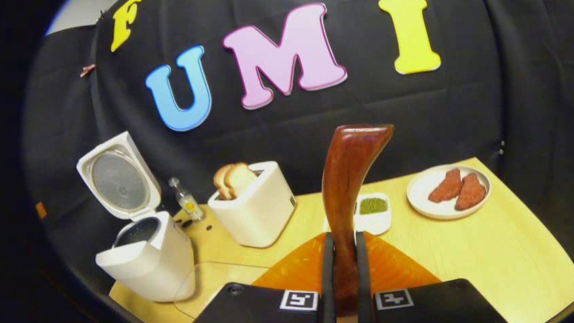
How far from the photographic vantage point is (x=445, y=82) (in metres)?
0.511

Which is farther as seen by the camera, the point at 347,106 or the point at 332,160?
the point at 347,106

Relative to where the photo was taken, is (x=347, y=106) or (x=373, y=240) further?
(x=347, y=106)

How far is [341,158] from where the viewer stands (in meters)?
0.097

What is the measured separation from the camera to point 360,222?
46.1 cm

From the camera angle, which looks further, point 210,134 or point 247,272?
point 210,134

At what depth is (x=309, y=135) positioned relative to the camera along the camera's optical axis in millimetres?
702

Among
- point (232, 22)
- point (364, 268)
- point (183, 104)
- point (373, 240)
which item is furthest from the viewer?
point (183, 104)

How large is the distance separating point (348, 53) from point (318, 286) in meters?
0.658

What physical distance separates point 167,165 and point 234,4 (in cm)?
78.1

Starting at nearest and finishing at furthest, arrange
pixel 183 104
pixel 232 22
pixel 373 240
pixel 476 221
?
pixel 373 240, pixel 476 221, pixel 232 22, pixel 183 104

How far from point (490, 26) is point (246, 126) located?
0.993 meters

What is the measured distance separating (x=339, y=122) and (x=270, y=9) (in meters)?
0.488

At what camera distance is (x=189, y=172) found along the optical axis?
2.938 feet

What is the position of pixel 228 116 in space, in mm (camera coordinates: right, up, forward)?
(-215, 171, 743)

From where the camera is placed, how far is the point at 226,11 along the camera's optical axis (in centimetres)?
58.1

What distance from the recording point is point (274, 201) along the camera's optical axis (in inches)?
22.22

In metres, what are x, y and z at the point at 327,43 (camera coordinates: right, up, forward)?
(0.104, 0.399, 0.558)

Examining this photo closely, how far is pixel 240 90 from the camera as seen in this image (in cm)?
69.1

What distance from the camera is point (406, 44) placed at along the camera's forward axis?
1.627 ft

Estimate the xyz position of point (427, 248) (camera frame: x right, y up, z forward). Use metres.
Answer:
(0.238, -0.192, 0.311)

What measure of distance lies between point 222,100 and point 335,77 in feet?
1.306

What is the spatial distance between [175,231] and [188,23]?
79.5 centimetres
